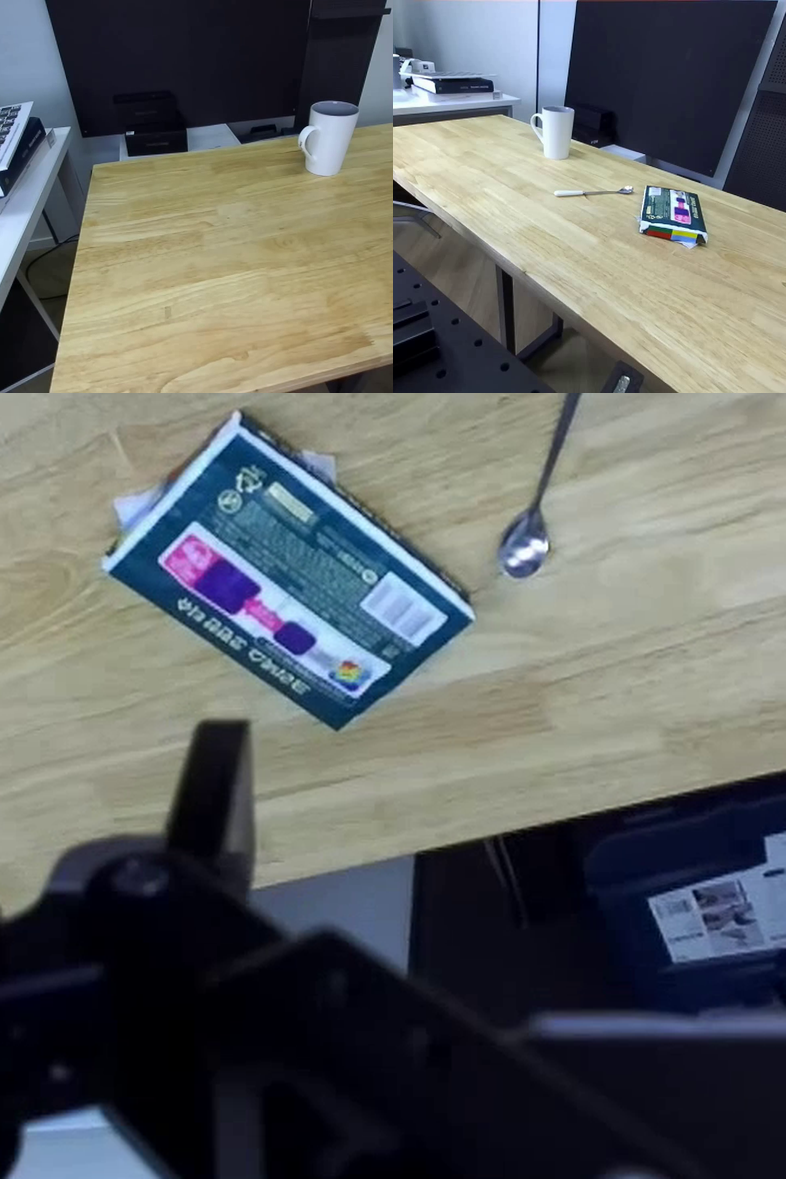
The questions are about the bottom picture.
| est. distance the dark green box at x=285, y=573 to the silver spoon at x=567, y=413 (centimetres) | 15.8 |
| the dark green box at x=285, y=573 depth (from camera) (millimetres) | 588 |
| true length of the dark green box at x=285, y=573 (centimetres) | 15.9 |
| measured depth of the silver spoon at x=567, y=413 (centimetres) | 55.3 |
